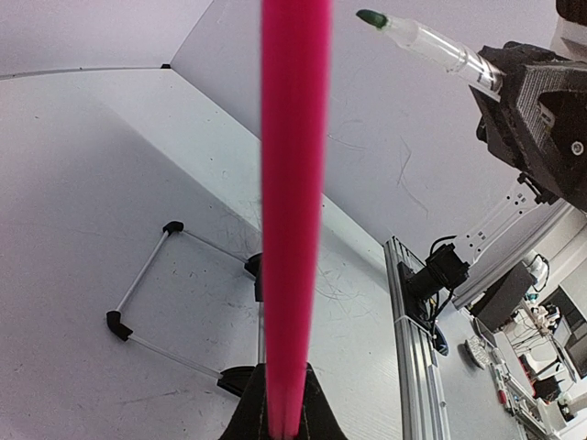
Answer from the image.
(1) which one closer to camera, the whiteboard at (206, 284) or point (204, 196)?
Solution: I'd say the whiteboard at (206, 284).
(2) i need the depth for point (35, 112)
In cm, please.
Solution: Roughly 28.7 cm from the viewpoint.
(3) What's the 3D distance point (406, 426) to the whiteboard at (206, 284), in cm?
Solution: roughly 31.8 cm
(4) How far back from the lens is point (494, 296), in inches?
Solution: Around 42.7 in.
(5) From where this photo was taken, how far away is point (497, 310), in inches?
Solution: Looks like 46.0 in.
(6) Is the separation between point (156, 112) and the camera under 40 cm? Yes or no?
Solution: no
